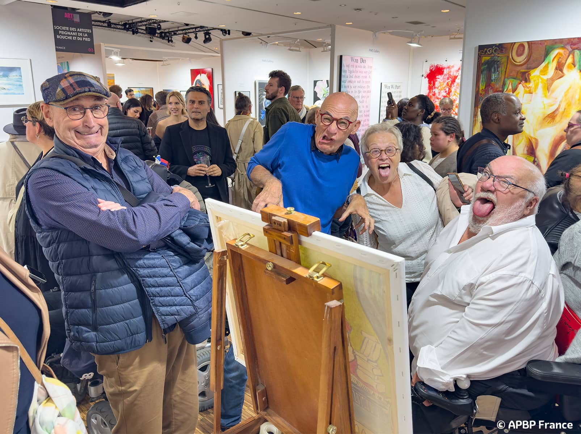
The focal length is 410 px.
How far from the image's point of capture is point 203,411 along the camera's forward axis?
2430 mm

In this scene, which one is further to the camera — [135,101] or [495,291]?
[135,101]

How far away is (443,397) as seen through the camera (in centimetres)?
154

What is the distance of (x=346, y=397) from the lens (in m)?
1.05

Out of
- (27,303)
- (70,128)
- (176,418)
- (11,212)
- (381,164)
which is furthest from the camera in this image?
(11,212)

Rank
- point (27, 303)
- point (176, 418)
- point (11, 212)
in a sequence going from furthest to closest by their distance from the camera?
point (11, 212) → point (176, 418) → point (27, 303)

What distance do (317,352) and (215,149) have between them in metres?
2.80

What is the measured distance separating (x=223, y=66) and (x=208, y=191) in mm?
5871

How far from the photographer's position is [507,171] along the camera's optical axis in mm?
1762

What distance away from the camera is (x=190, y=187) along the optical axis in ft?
7.00

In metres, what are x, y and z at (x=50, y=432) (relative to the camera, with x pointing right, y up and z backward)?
(-0.61, -0.54, -1.04)

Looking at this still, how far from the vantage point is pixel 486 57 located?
471cm

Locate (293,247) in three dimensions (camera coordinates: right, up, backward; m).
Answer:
(0.01, -0.08, -1.03)

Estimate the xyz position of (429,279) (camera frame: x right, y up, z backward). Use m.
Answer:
(0.59, -0.26, -1.76)

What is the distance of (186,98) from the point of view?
11.6 feet

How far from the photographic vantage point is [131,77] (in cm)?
1556

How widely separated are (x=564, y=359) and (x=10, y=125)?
3.50 metres

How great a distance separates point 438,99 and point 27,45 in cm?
922

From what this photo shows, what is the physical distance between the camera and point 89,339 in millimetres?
1427

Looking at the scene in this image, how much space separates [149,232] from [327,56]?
10.9m

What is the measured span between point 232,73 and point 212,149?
5.82 meters

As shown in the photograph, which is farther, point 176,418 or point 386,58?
point 386,58
